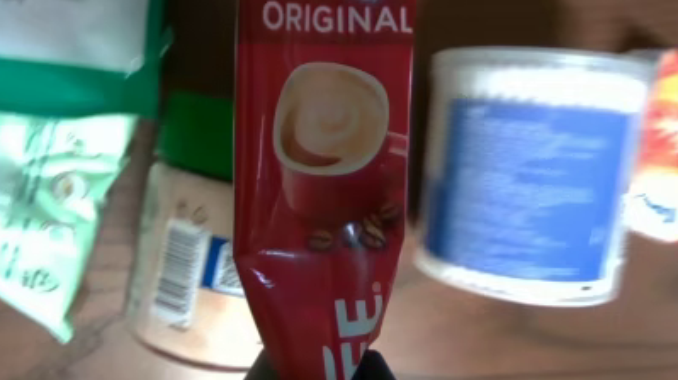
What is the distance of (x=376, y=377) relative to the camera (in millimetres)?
80

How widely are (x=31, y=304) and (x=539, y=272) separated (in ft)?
0.576

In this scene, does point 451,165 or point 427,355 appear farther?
point 427,355

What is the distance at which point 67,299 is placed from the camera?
19.7 centimetres

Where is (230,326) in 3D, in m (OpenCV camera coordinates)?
(-0.034, 0.042, 0.169)

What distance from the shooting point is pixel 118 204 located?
0.724 feet

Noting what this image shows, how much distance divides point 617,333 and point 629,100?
154 mm

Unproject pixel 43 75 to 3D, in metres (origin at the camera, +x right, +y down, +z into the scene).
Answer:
(-0.098, -0.038, 0.180)

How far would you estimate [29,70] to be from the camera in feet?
0.584

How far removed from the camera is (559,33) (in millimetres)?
253

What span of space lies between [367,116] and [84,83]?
142 mm

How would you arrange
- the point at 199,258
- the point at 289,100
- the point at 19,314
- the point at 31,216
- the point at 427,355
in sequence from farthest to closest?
the point at 427,355 → the point at 19,314 → the point at 31,216 → the point at 199,258 → the point at 289,100

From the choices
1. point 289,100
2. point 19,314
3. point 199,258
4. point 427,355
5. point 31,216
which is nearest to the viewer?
point 289,100

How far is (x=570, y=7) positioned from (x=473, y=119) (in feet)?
0.350

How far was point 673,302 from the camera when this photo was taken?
0.289 metres

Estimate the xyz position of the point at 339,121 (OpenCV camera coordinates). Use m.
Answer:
(0.000, -0.010, 0.077)

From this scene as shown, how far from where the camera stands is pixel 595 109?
17.7 cm

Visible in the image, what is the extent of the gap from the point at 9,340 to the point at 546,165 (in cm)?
21.5

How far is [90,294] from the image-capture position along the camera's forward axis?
0.733 ft

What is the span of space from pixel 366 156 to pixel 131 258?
176 mm

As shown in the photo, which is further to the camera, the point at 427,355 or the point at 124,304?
the point at 427,355

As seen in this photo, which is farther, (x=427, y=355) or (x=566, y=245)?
(x=427, y=355)

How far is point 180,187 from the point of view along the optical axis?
0.168 metres
